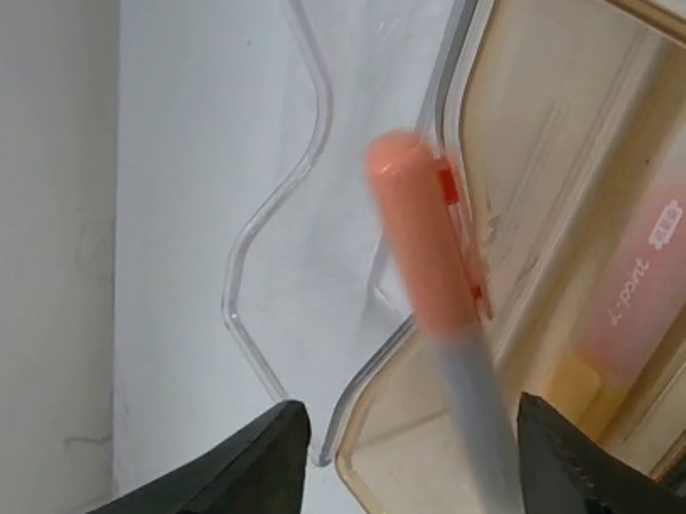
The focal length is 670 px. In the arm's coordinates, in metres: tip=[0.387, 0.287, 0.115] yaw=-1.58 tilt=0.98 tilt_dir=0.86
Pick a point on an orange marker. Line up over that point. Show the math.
Orange marker: at (472, 388)
Going straight down, the gripper lands at: (591, 345)
Gap right in the image: about -0.008 m
Gap up in the image: about -0.004 m
Image right, in the arm's axes = (cos(yaw), sin(yaw)) = (cos(-1.58), sin(-1.58)) = (-0.009, -1.000)
Image up, in the arm's axes = (-sin(yaw), cos(yaw)) = (1.000, -0.009)
Move = gap right * image right + gap up * image up = -0.008 * (-0.009, -1.000) + (-0.004) * (1.000, -0.009) = (-0.004, 0.008) m
Goal = tip + move = (0.387, 0.287) + (-0.004, 0.008) = (0.383, 0.295) m
Length of the move = sqrt((-0.004)^2 + 0.008^2) = 0.009 m
Lined up already (within 0.02 m)? 0.009 < 0.02, so yes
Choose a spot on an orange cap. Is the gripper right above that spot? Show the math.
Orange cap: at (423, 255)
Going straight down, the gripper lands at: (591, 345)
Gap right in the image: about -0.009 m
Gap up in the image: about 0.032 m
Image right, in the arm's axes = (cos(yaw), sin(yaw)) = (cos(-1.58), sin(-1.58)) = (-0.009, -1.000)
Image up, in the arm's axes = (-sin(yaw), cos(yaw)) = (1.000, -0.009)
Move = gap right * image right + gap up * image up = -0.009 * (-0.009, -1.000) + 0.032 * (1.000, -0.009) = (0.032, 0.009) m
Goal = tip + move = (0.387, 0.287) + (0.032, 0.009) = (0.419, 0.296) m
Length of the move = sqrt(0.032^2 + 0.009^2) = 0.033 m
Lined up (within 0.02 m)? 0.033 >= 0.02, so no
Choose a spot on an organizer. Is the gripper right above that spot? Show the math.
Organizer: at (543, 59)
Going straight down, the gripper lands at: (591, 345)
Gap right in the image: about 0.005 m, after correcting for the viewing angle (in raw pixels, the point is left of the landing spot)
Gap up in the image: about 0.074 m
Image right, in the arm's axes = (cos(yaw), sin(yaw)) = (cos(-1.58), sin(-1.58)) = (-0.009, -1.000)
Image up, in the arm's axes = (-sin(yaw), cos(yaw)) = (1.000, -0.009)
Move = gap right * image right + gap up * image up = 0.005 * (-0.009, -1.000) + 0.074 * (1.000, -0.009) = (0.074, -0.006) m
Goal = tip + move = (0.387, 0.287) + (0.074, -0.006) = (0.461, 0.281) m
Length of the move = sqrt(0.074^2 + (-0.006)^2) = 0.074 m
Lined up (within 0.02 m)? 0.074 >= 0.02, so no
